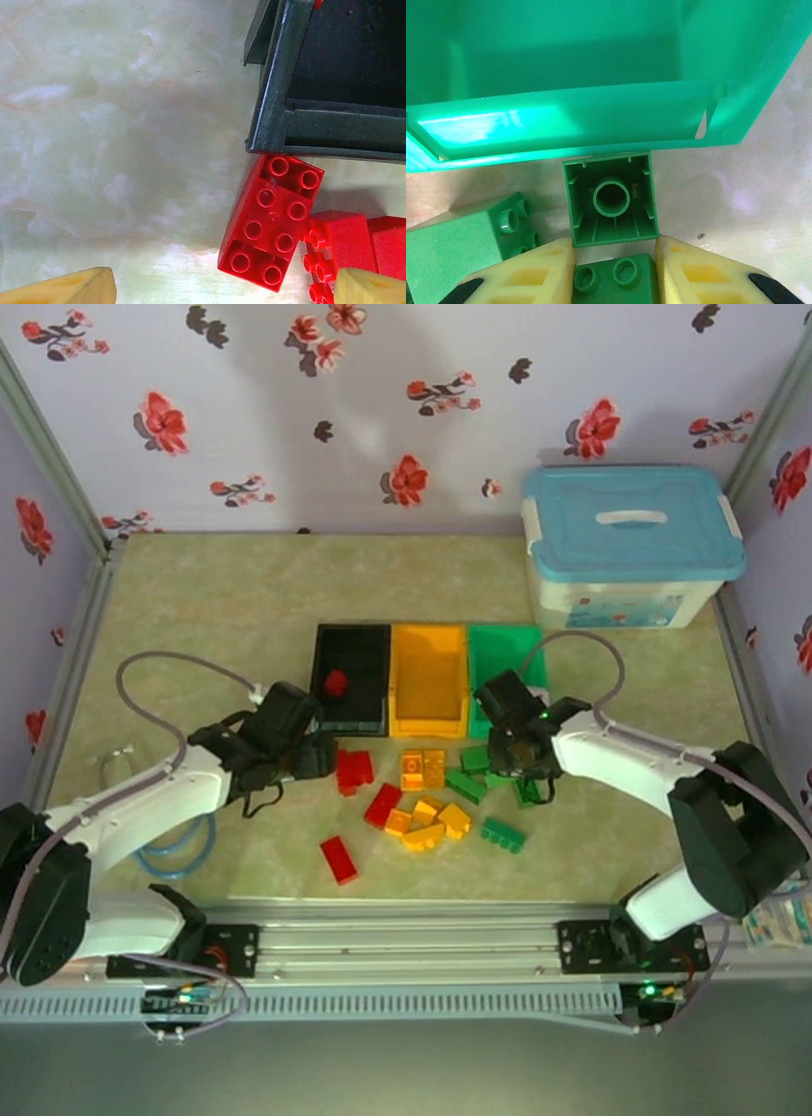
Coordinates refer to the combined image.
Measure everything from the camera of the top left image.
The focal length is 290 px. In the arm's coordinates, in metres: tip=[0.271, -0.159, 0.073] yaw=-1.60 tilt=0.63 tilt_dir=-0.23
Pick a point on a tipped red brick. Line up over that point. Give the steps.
Tipped red brick: at (346, 244)
Where the gripper would land: (209, 240)
Gap right in the picture ≈ 0.059 m
Gap up in the picture ≈ 0.003 m
Picture right, in the arm's axes = (cos(yaw), sin(yaw)) = (cos(-1.60), sin(-1.60)) = (-0.029, -1.000)
Picture up, in the arm's axes = (-sin(yaw), cos(yaw)) = (1.000, -0.029)
Move = gap right × picture right + gap up × picture up = 0.059 × (-0.029, -1.000) + 0.003 × (1.000, -0.029) = (0.001, -0.059) m
Target = tip + move = (0.271, -0.159) + (0.001, -0.059) = (0.272, -0.218) m
Distance to move = √(0.001² + (-0.059)²) = 0.059 m
Lined up before the move (within 0.02 m)? 0.059 ≥ 0.02, so no
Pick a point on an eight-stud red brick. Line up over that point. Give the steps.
Eight-stud red brick: at (271, 222)
Where the gripper would land: (209, 240)
Gap right in the picture ≈ 0.028 m
Gap up in the picture ≈ 0.012 m
Picture right, in the arm's axes = (cos(yaw), sin(yaw)) = (cos(-1.60), sin(-1.60)) = (-0.029, -1.000)
Picture up, in the arm's axes = (-sin(yaw), cos(yaw)) = (1.000, -0.029)
Move = gap right × picture right + gap up × picture up = 0.028 × (-0.029, -1.000) + 0.012 × (1.000, -0.029) = (0.011, -0.028) m
Target = tip + move = (0.271, -0.159) + (0.011, -0.028) = (0.282, -0.187) m
Distance to move = √(0.011² + (-0.028)²) = 0.030 m
Lined up before the move (within 0.02 m)? 0.030 ≥ 0.02, so no
